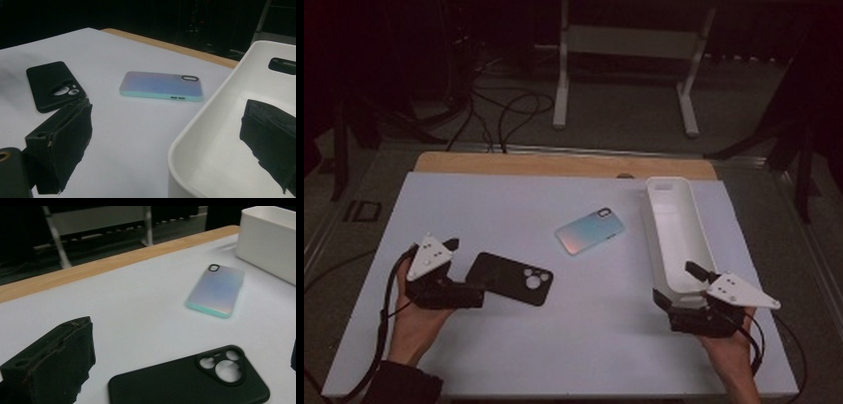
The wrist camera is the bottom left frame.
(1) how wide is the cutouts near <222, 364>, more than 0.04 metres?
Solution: no
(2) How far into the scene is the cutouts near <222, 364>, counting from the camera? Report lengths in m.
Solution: Its depth is about 0.235 metres.
